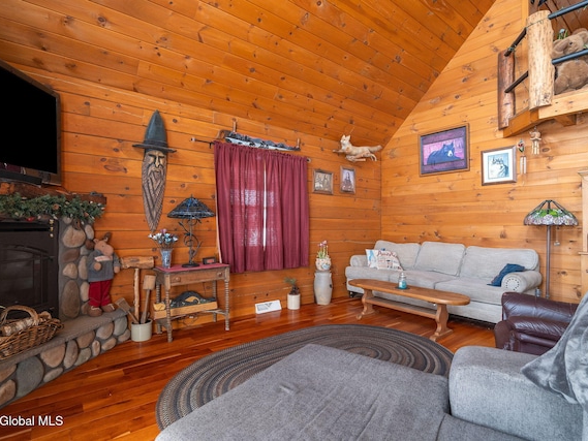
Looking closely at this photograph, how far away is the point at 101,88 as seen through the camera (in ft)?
9.30

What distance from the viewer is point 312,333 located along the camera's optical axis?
3.10 m

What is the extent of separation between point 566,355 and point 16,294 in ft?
9.84

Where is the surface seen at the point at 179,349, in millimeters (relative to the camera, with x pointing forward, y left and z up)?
(2692, 1007, -1132)

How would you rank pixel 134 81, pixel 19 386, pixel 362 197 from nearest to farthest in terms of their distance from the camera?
pixel 19 386
pixel 134 81
pixel 362 197

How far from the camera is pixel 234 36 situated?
2.89 meters

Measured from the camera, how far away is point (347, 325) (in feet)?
11.0

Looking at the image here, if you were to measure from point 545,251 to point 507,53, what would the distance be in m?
2.34

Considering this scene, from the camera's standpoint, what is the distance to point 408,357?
2.58 meters

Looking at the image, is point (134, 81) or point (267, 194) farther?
point (267, 194)

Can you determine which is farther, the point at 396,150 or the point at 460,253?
the point at 396,150

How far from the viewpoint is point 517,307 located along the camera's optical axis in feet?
6.40

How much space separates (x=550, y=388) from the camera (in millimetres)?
831

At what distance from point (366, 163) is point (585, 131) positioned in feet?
8.57

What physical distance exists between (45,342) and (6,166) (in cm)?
123

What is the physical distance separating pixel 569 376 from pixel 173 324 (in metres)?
3.20

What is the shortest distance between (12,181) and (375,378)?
8.55 ft

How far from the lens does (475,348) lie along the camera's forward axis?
4.14ft

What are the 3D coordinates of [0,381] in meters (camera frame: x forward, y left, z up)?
(1.78, 1.72, -0.94)

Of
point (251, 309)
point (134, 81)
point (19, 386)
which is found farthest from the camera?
point (251, 309)

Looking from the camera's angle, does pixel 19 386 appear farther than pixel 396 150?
No

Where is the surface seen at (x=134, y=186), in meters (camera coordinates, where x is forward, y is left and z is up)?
(3.04, 1.58, 0.34)

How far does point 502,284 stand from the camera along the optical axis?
10.4ft
